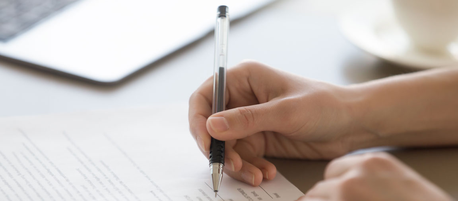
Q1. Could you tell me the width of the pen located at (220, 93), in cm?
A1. ~0.9 centimeters

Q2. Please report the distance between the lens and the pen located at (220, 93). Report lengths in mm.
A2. ~522 millimeters

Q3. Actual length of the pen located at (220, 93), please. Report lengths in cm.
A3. ~14.2 centimeters

